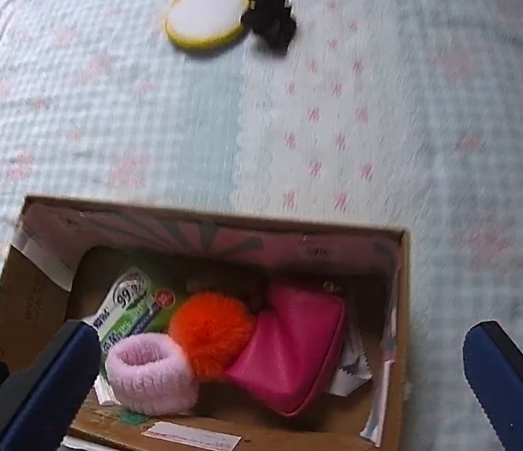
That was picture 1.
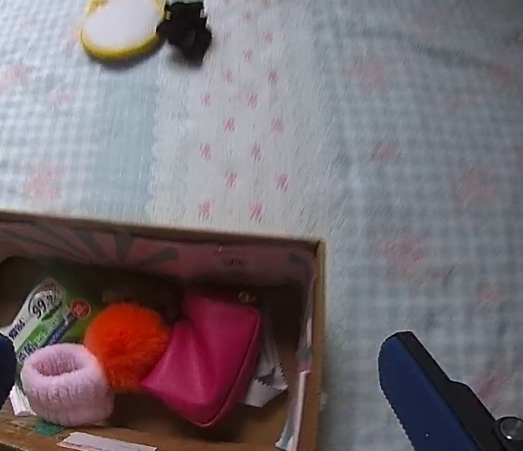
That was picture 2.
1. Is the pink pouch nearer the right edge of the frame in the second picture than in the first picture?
no
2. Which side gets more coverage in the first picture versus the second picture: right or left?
left
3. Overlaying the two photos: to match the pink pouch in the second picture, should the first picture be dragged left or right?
left
